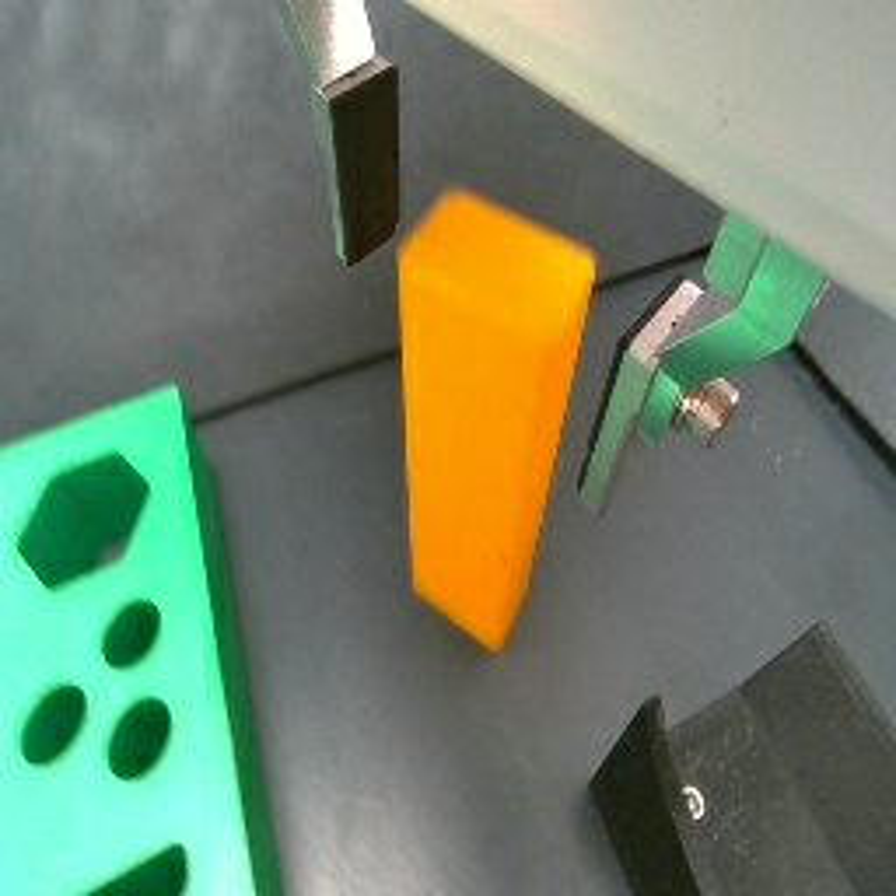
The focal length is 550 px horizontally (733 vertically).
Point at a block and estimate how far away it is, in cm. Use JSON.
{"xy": [491, 299], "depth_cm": 14.5}
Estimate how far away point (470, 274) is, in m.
0.15
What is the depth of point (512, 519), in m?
0.19
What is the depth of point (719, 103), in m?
0.06
